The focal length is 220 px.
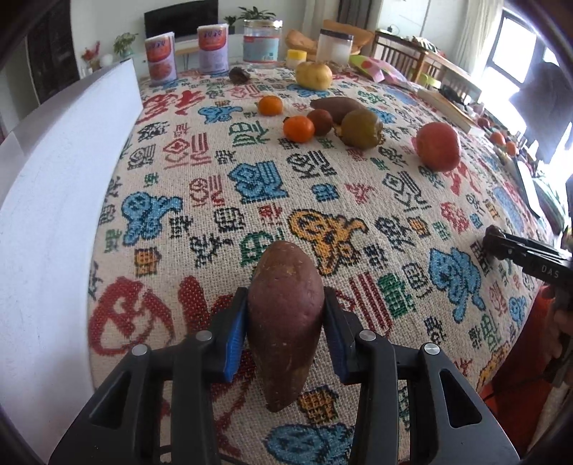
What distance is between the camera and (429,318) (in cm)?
13.1

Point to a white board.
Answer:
(54, 215)

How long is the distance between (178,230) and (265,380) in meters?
0.122

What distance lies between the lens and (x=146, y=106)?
275mm

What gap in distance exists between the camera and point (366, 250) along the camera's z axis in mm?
158

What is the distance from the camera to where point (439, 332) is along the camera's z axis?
0.409 feet

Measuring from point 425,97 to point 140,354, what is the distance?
74.5cm

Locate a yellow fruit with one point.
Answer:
(314,75)

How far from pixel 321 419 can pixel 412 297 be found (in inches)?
4.15

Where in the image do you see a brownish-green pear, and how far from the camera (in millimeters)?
(361, 129), 205 millimeters

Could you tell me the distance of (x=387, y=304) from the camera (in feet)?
0.447

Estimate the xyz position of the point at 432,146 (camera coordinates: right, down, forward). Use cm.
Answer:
(17.7, -10.7, 20.3)

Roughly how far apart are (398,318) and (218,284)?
0.124 m

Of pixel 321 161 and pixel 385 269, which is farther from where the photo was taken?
pixel 321 161

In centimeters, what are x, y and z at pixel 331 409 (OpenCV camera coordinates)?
(2.8, 10.1, 9.8)

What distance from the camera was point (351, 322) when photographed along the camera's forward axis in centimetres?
8.4

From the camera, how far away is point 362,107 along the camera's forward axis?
0.769ft

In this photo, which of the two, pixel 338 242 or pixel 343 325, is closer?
pixel 343 325

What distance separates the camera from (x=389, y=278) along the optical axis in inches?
5.76

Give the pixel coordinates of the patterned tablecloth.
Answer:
[251,186]

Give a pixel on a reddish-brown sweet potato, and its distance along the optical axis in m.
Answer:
(287,322), 0.085 m

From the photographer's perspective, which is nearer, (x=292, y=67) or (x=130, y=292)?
(x=130, y=292)
